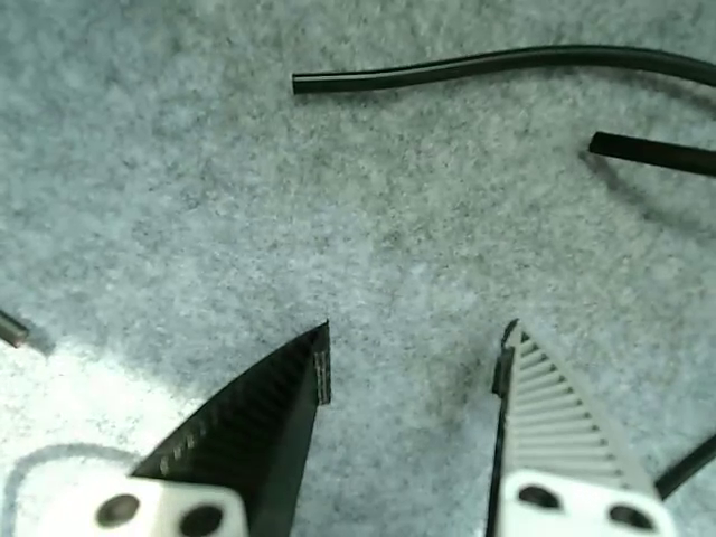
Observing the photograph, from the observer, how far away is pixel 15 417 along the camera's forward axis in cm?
12.6

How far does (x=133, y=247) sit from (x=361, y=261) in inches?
2.14

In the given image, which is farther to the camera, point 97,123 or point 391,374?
point 391,374

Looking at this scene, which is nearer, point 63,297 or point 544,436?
point 544,436

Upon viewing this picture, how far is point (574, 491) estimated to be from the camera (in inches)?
2.92

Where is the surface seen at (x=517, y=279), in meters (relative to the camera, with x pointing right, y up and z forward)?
(0.042, -0.003, 0.132)

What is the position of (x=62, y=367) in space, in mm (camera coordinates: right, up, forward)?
(-72, -24, 124)

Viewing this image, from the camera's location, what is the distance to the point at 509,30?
0.117m

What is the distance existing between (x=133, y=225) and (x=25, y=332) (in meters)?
0.033

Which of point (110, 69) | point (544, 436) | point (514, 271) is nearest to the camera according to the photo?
point (544, 436)

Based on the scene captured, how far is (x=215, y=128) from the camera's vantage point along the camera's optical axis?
0.115 metres

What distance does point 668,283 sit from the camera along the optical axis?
0.452 ft

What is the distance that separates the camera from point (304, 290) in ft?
0.415

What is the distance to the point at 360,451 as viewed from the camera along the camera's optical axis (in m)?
0.139

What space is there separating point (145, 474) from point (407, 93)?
94mm

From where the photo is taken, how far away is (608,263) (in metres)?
0.134

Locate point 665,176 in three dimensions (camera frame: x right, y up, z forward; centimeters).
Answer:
(7.9, 2.4, 13.0)

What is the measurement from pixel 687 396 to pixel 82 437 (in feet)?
0.549

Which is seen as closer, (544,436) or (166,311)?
(544,436)

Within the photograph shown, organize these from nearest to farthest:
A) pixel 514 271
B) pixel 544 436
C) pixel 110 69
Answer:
pixel 544 436
pixel 110 69
pixel 514 271

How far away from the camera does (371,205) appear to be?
123 millimetres

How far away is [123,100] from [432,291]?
3.34 inches

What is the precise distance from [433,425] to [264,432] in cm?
6.2
